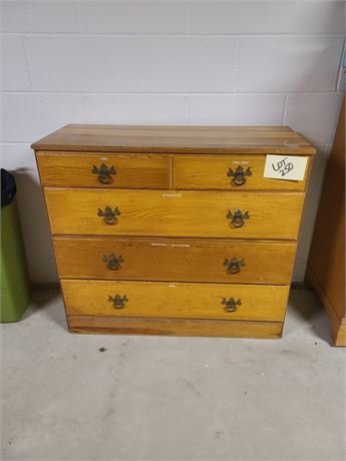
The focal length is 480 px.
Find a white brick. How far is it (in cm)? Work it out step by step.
Location: (80, 63)
Endpoints: (30, 62), (131, 65)
Size in pixels = √((131 - 30)² + (65 - 62)²) = 101 px
Physical size ≈ 38.5 cm
Depth = focal length · physical size / size in pixels = 480 · 38.5 / 101 = 183.0 cm
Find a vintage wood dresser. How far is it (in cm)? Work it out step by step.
Location: (173, 227)
Endpoints: (46, 205), (295, 246)
Size in pixels = √((295 - 46)² + (246 - 205)²) = 252 px
Physical size ≈ 89.4 cm
Depth = focal length · physical size / size in pixels = 480 · 89.4 / 252 = 170.3 cm
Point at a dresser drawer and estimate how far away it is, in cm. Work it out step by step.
Location: (174, 213)
Endpoints: (49, 211), (298, 215)
Size in pixels = √((298 - 49)² + (215 - 211)²) = 249 px
Physical size ≈ 86.5 cm
Depth = focal length · physical size / size in pixels = 480 · 86.5 / 249 = 166.7 cm
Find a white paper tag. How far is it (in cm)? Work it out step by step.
Location: (285, 167)
Endpoints: (265, 167), (305, 167)
Size in pixels = 305 - 265 = 40 px
Physical size ≈ 13.1 cm
Depth = focal length · physical size / size in pixels = 480 · 13.1 / 40 = 157.2 cm
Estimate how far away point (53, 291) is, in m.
2.205
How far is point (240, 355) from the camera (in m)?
1.819
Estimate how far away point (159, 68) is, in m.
1.810
